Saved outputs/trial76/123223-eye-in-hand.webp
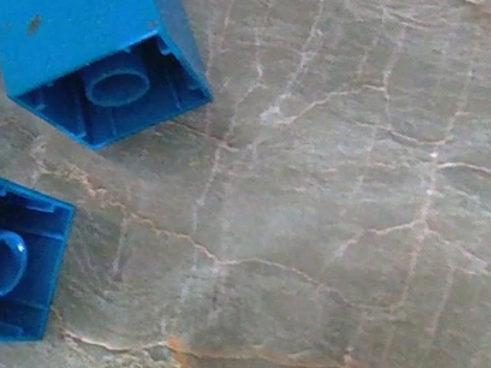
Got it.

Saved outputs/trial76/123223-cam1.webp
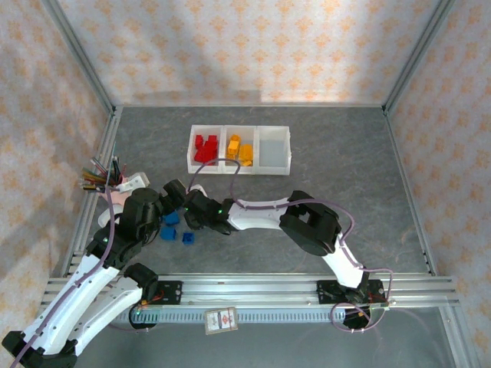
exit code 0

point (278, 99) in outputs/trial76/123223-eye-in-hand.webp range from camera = 12.4cm
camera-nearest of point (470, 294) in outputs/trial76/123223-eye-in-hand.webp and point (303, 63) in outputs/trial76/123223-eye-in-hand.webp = point (470, 294) in outputs/trial76/123223-eye-in-hand.webp
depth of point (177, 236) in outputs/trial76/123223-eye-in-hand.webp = 12.1cm
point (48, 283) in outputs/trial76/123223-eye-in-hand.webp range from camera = 12.3cm
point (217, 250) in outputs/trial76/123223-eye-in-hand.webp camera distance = 11.8cm
